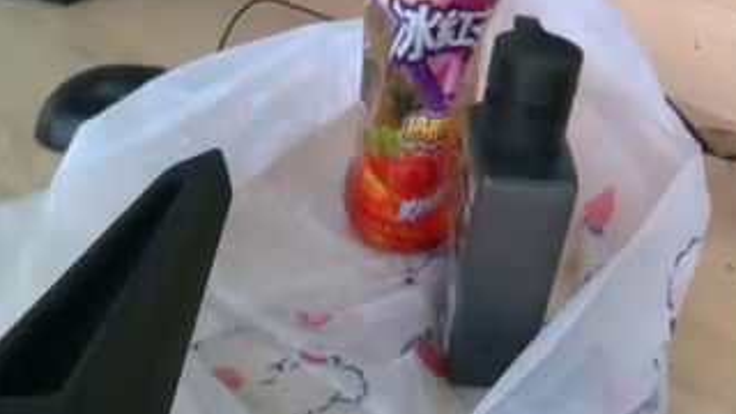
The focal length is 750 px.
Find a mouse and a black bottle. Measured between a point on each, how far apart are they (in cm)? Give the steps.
Mouse: pixel (97, 86), depth ≈ 40.4 cm
Black bottle: pixel (511, 221), depth ≈ 25.9 cm
Difference across the image ≈ 22.7 cm
Depth difference = 40.4 − 25.9 = 14.5 cm
Total distance = √(difference across the image² + depth difference²) = √(22.7² + 14.5²) = 26.9 cm
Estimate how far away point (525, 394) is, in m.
0.250
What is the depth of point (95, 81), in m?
0.406
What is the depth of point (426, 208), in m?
0.354
